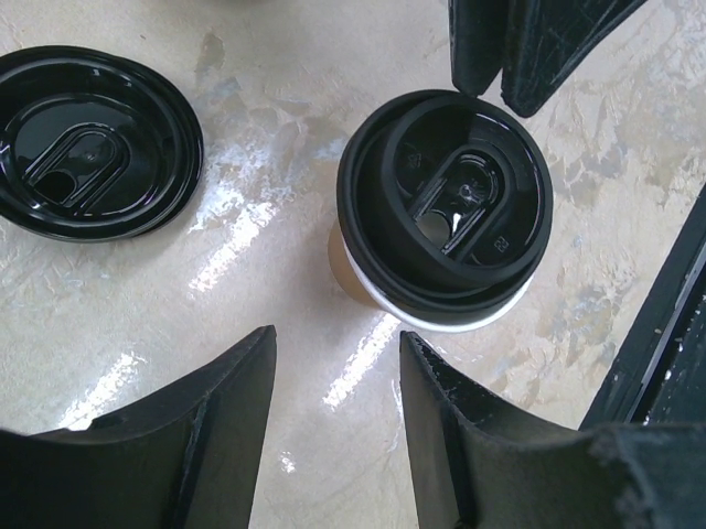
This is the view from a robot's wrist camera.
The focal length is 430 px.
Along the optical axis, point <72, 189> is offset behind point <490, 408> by eleven centimetres.
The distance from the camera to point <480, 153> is sixteen centimetres.
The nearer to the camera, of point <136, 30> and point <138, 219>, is point <138, 219>.
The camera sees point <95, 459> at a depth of four centimetres.
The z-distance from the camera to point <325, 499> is twenty-three centimetres.
